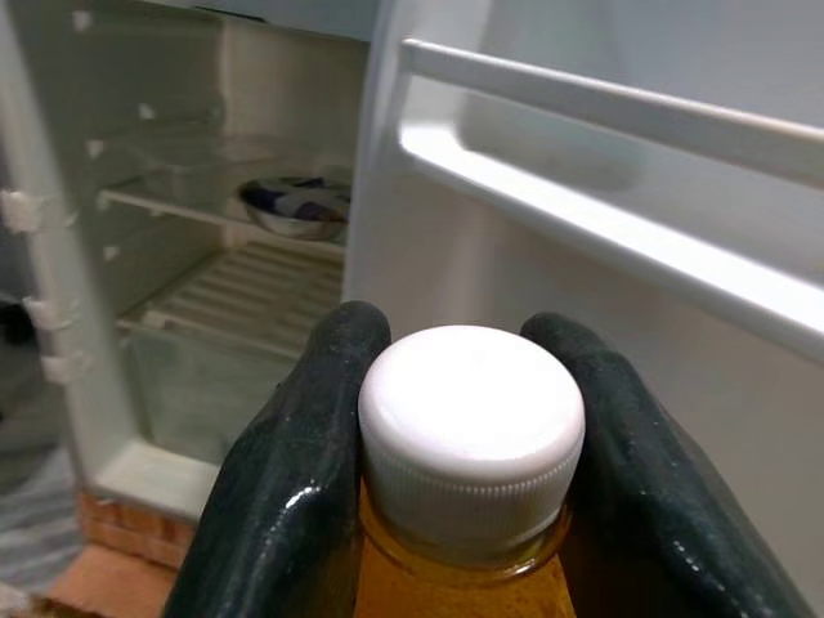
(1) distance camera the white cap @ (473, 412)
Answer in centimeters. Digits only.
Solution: 6.3
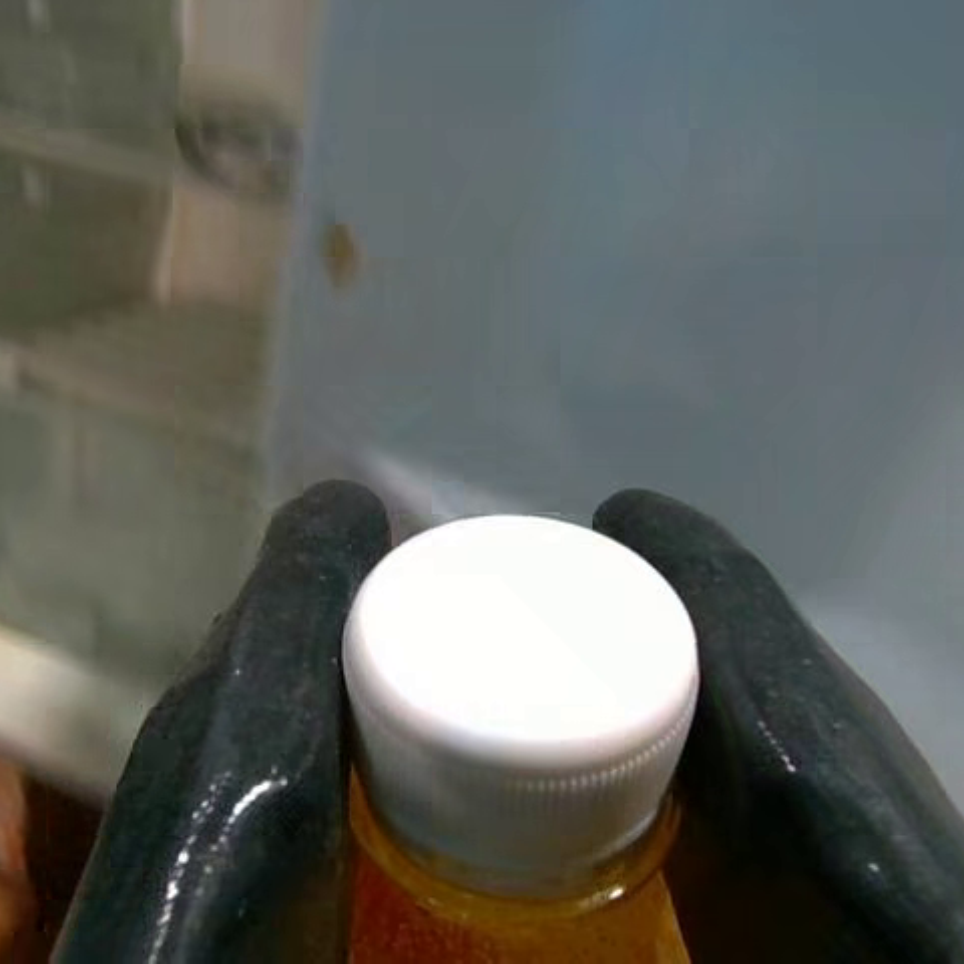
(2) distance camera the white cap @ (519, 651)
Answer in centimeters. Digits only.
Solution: 6.3
